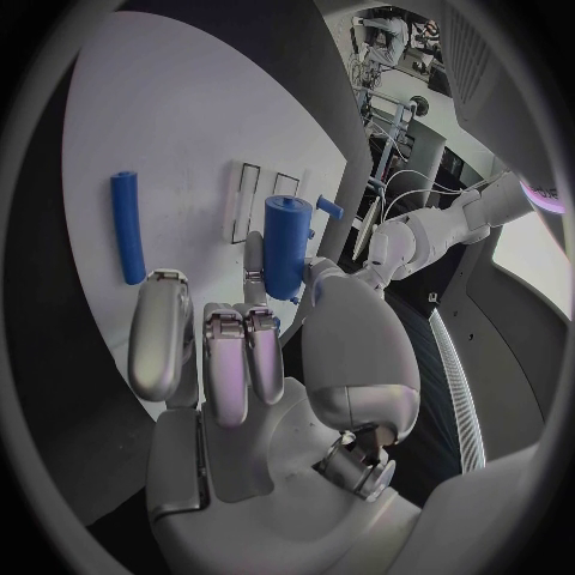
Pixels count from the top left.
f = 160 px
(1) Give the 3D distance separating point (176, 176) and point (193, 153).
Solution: 1.6 centimetres
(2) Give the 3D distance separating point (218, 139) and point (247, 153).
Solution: 3.0 centimetres
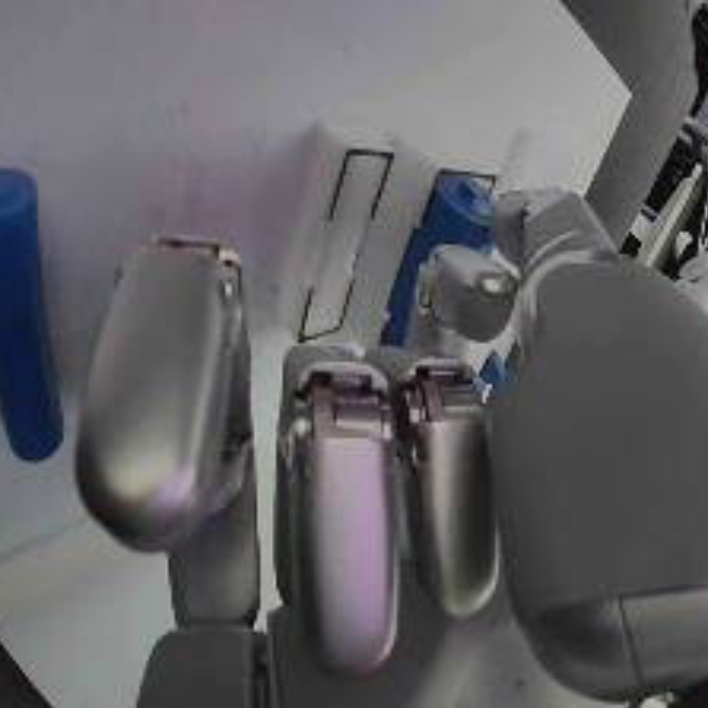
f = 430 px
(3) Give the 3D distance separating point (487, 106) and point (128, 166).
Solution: 13.6 centimetres
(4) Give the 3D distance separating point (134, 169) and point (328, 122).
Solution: 5.5 centimetres
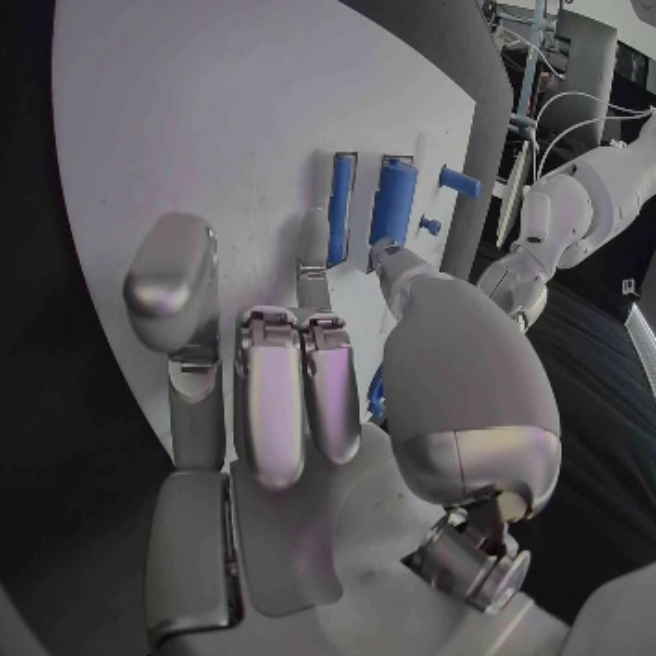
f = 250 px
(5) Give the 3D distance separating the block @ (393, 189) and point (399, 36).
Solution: 9.5 centimetres
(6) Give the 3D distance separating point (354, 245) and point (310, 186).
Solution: 4.6 centimetres
